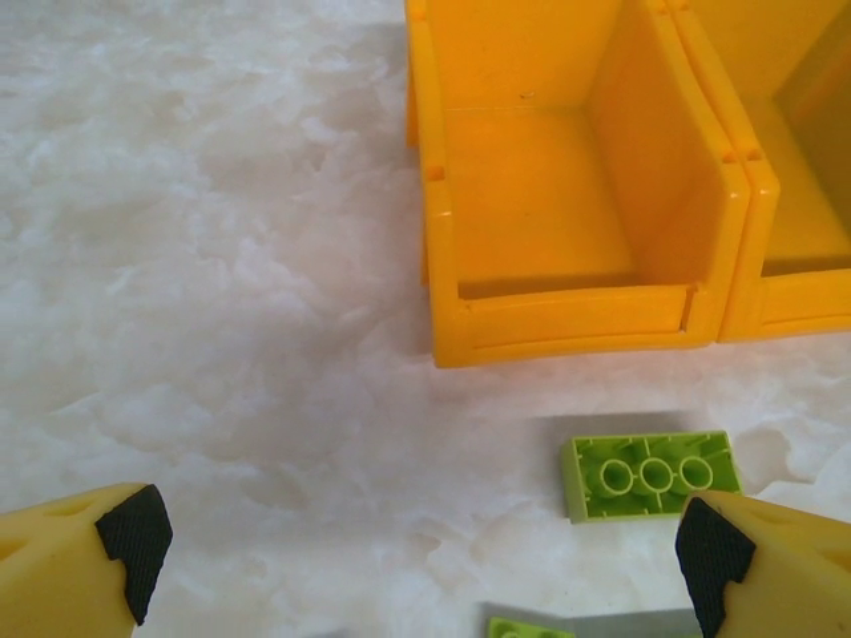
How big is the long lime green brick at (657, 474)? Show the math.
Actual span ≈ 6.6 cm
Edge pixels: (564, 481), (735, 469)
Span in pixels = √((735 − 564)² + (481 − 469)²) = 171 px
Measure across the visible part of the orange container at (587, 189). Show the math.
Actual span ≈ 12.1 cm
Edge pixels: (423, 183), (737, 157)
Span in pixels = √((737 − 423)² + (183 − 157)²) = 315 px
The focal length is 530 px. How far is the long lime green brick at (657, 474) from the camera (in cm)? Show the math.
Depth = focal length × actual span ÷ span in pixels = 530 × 6.6 ÷ 171 = 20.5 cm
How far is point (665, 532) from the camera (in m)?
0.214
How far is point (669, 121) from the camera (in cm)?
22.6
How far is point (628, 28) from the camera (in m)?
0.255
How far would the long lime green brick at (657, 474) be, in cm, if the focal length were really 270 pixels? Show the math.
Depth = focal length × actual span ÷ span in pixels = 270 × 6.6 ÷ 171 = 10.4 cm
